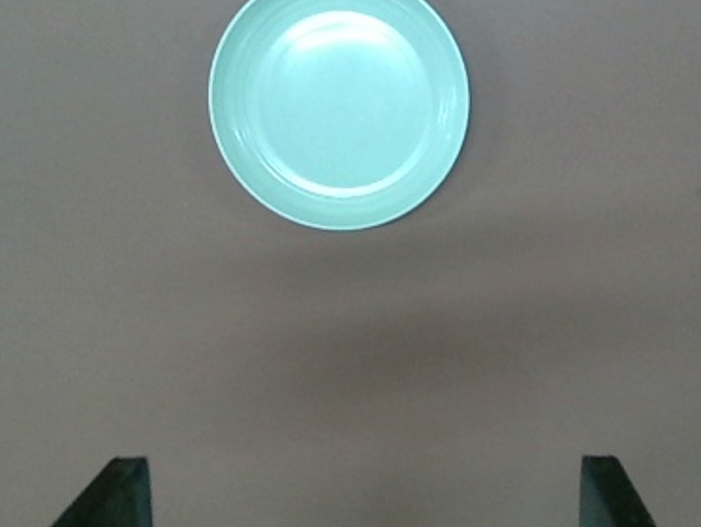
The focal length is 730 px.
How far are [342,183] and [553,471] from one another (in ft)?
1.00

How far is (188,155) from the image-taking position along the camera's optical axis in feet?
1.93

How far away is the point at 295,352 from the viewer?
62.5 centimetres

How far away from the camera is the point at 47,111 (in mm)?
592

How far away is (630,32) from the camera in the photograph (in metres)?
0.53

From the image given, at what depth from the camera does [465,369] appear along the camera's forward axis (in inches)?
24.18

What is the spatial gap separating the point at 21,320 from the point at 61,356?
0.04 m

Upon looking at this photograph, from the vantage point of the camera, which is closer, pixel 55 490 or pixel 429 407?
pixel 429 407

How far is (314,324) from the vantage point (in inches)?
24.28

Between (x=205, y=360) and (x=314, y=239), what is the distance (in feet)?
0.46

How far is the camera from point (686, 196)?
0.56m

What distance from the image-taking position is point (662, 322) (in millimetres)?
586

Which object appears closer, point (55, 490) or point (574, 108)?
point (574, 108)

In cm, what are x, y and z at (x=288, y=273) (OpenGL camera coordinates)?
(-5.0, -0.7, -60.8)

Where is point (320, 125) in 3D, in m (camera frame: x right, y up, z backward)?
(-0.023, 0.108, -0.567)

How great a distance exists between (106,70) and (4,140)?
0.10m

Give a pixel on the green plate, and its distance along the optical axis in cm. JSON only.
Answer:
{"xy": [339, 98], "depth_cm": 56.0}

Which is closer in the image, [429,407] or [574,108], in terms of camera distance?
[574,108]
